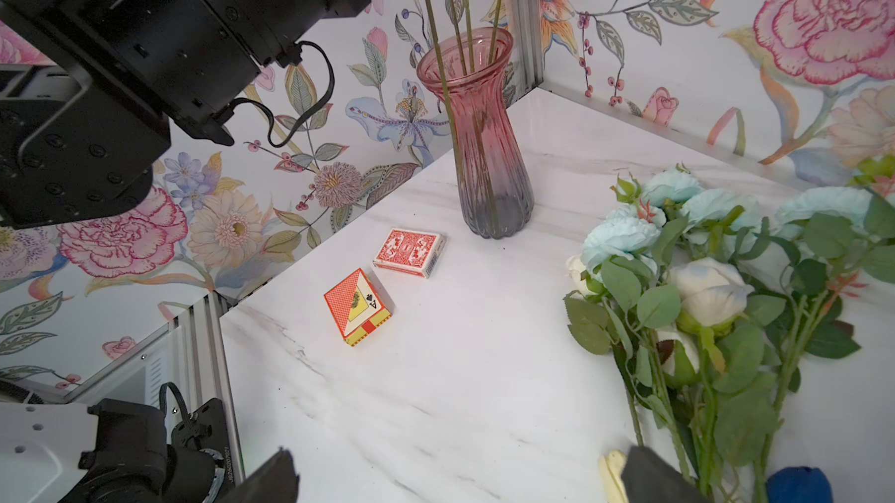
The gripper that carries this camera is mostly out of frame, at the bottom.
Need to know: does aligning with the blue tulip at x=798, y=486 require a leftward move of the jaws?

no

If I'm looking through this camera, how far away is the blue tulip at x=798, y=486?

~23.5 centimeters

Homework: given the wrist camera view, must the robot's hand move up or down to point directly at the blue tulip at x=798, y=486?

down

